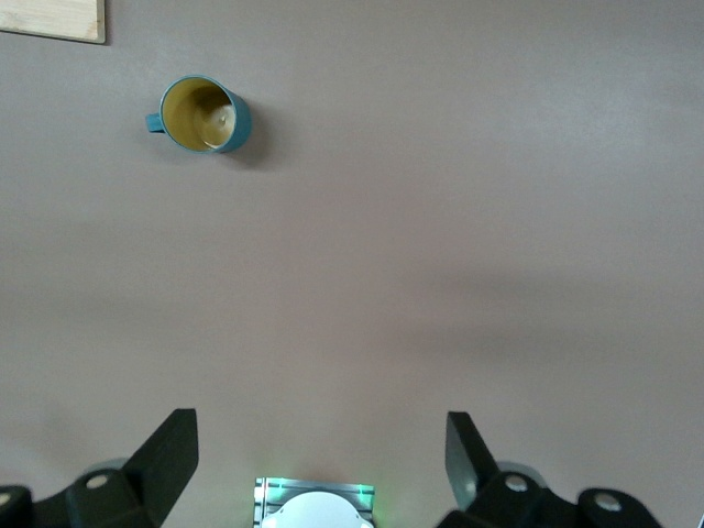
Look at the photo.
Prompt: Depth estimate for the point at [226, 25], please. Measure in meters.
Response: roughly 0.517 m

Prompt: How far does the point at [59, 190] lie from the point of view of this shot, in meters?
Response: roughly 0.566 m

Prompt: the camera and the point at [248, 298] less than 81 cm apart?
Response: yes

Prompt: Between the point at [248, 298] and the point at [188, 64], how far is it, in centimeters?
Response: roughly 31.5 cm

